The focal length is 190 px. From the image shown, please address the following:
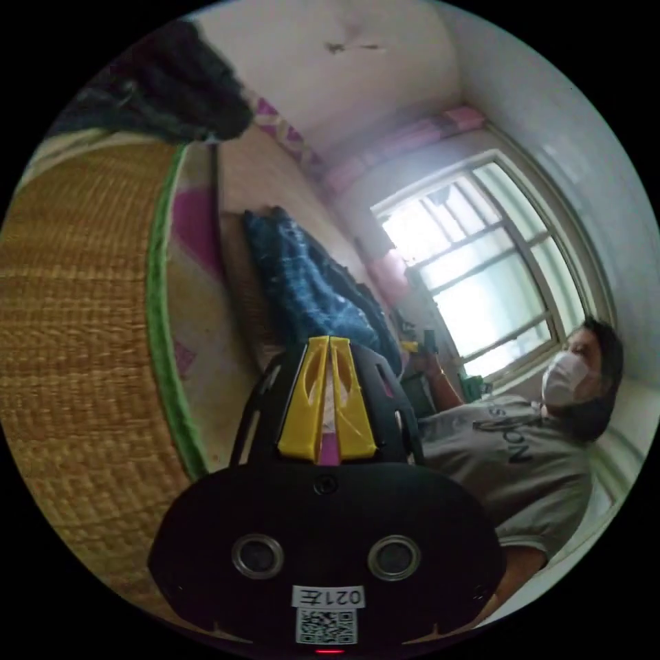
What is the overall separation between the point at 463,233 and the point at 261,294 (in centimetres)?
209.7

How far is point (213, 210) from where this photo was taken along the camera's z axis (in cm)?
24.0

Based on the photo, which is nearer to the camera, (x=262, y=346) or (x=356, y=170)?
(x=262, y=346)

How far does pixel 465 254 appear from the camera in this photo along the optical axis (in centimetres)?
147.8

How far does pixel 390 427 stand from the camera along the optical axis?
0.068 metres

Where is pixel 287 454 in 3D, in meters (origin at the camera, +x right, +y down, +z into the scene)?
(-0.016, 0.041, 0.060)

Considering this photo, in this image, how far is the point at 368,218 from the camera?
65.94 inches

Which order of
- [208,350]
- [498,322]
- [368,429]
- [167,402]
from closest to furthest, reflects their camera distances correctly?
[368,429], [167,402], [208,350], [498,322]

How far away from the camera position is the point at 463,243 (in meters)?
1.456

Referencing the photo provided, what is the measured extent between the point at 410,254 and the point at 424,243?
18.5cm

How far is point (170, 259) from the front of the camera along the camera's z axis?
0.531 feet

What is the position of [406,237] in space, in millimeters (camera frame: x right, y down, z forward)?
(735, -993, 1725)

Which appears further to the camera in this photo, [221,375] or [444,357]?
[444,357]

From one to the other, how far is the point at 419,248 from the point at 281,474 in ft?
6.796

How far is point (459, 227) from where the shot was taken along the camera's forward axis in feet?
4.992

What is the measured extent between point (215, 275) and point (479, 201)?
7.762ft

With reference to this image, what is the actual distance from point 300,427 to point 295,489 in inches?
1.03

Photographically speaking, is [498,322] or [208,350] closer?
[208,350]

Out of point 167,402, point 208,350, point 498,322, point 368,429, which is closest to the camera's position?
point 368,429

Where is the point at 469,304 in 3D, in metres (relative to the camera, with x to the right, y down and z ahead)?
(1.261, -0.295, 1.535)

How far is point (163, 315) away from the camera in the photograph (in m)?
0.138

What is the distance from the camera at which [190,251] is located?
0.618ft

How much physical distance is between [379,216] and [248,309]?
6.323 feet
